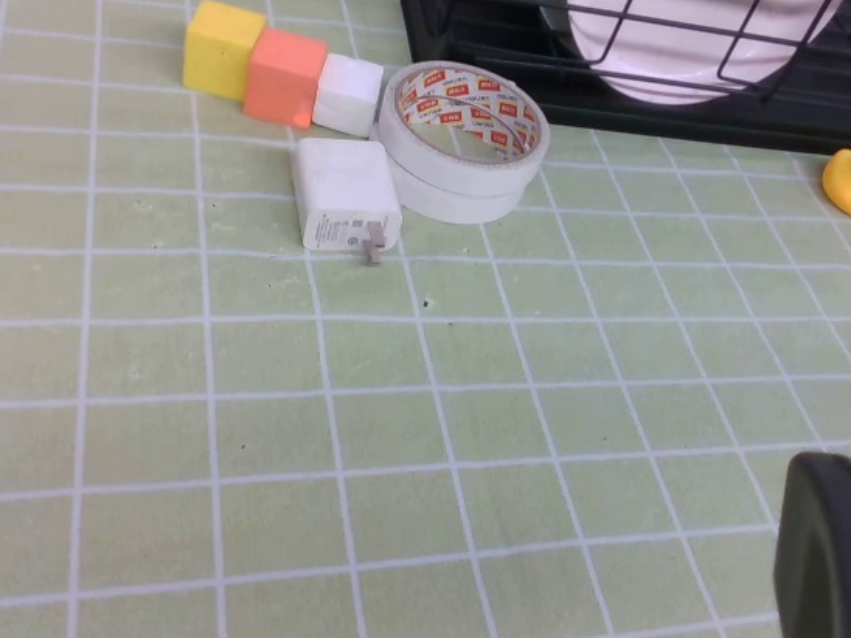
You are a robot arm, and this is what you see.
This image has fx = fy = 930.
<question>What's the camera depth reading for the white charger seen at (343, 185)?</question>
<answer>Approx. 17.8 in.</answer>
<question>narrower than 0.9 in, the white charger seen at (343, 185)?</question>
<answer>Nope.</answer>
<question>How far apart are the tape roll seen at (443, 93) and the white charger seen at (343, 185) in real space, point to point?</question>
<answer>Approx. 4.5 in.</answer>
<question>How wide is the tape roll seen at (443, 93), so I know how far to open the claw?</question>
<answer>Approx. 3.5 in.</answer>
